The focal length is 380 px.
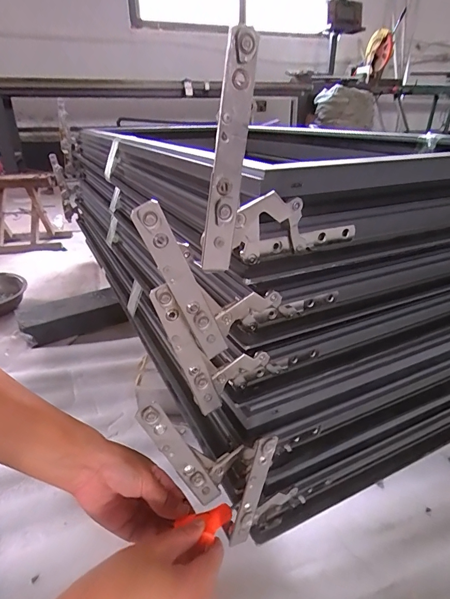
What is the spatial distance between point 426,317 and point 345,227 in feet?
0.857

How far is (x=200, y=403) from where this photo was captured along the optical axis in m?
0.354

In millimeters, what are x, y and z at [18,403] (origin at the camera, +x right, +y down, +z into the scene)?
(-192, 97, 351)

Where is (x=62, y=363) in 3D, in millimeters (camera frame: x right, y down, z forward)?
(-321, 127, 748)

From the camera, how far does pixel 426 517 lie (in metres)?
0.481

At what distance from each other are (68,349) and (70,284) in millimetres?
392

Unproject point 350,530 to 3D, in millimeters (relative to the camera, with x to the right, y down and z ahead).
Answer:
(154, 285, 466)

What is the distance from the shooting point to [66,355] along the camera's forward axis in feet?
2.545

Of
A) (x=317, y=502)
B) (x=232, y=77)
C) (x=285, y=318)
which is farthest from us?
(x=317, y=502)

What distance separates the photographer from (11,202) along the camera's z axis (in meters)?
2.251

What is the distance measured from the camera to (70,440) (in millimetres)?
362

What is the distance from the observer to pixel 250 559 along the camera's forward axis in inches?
16.10

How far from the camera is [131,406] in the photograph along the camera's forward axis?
2.163 ft

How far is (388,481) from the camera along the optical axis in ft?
1.689

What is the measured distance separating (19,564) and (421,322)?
567mm

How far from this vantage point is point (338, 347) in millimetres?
440

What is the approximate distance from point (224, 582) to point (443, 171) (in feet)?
1.486

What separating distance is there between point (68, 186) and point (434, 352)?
3.939 ft

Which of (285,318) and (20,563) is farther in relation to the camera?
(20,563)

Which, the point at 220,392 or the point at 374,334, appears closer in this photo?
the point at 220,392

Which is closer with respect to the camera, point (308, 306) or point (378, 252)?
point (378, 252)

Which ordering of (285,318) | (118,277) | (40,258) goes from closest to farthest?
1. (285,318)
2. (118,277)
3. (40,258)

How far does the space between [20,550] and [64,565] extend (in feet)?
0.207
